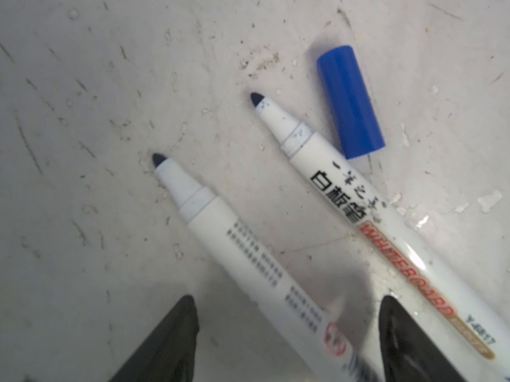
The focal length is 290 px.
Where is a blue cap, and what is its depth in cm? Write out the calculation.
Location: (347, 95)
Edge pixels: (330, 50), (366, 153)
Size in pixels = √((366 - 330)² + (153 - 50)²) = 109 px
Physical size ≈ 3.4 cm
Distance = focal length × physical size / size in pixels = 290 × 3.4 / 109 = 9.0 cm
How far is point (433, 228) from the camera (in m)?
0.106
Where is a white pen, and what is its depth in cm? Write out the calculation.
Location: (294, 314)
Edge pixels: (251, 299), (284, 269)
Size in pixels = √((284 - 251)² + (299 - 269)²) = 45 px
Physical size ≈ 1.3 cm
Distance = focal length × physical size / size in pixels = 290 × 1.3 / 45 = 8.4 cm
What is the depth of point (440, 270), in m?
0.093
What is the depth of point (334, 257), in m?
0.103
